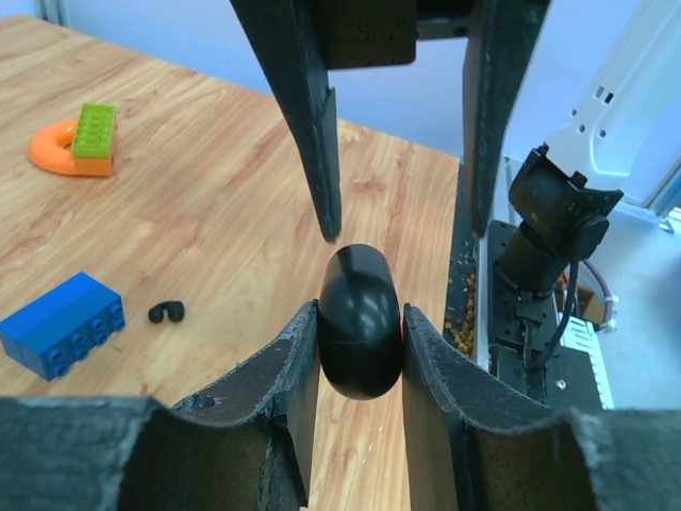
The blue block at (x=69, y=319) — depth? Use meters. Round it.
The depth is 0.31 meters.
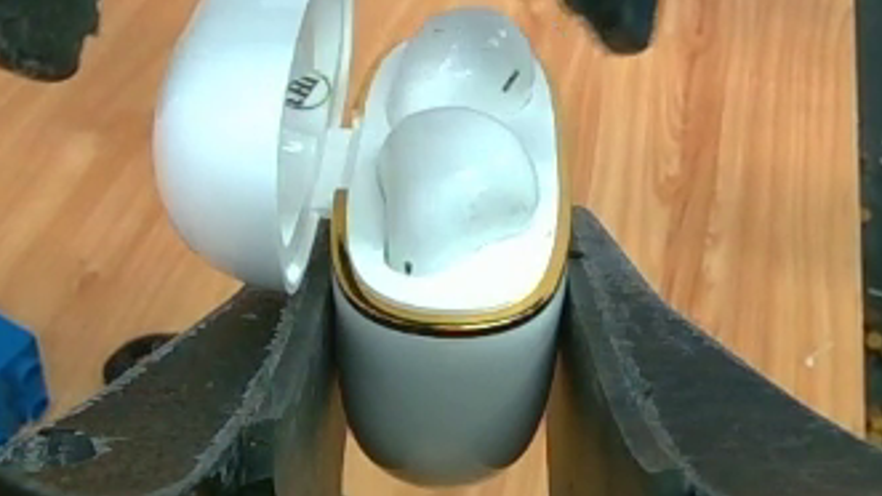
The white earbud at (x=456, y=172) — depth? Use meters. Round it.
The depth is 0.10 meters.
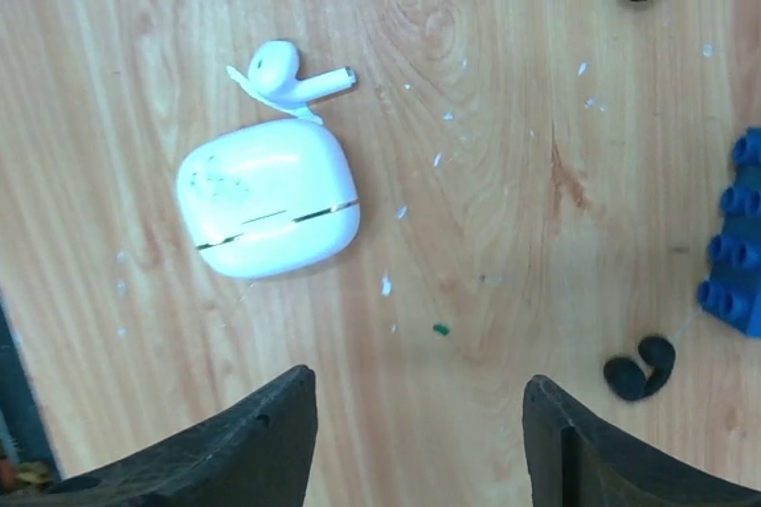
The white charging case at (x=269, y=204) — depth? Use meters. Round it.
The depth is 0.17 meters.
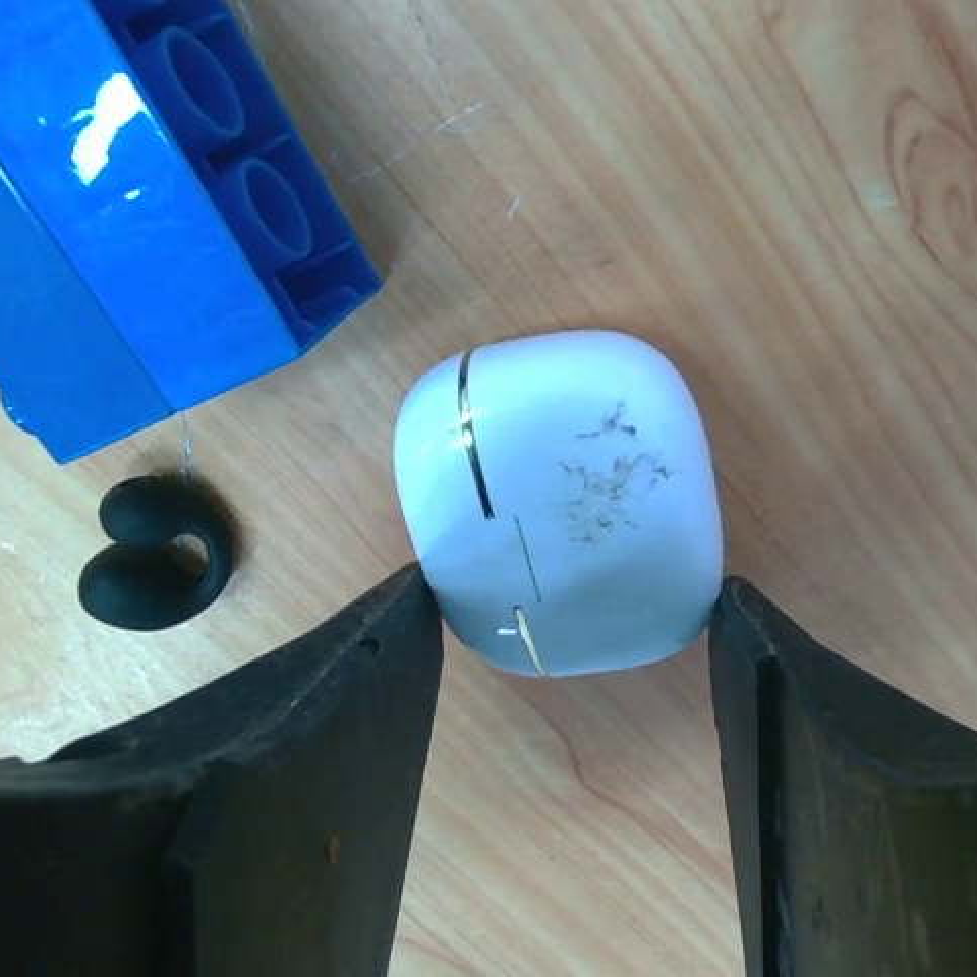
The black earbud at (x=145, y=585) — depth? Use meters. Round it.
The depth is 0.15 meters.
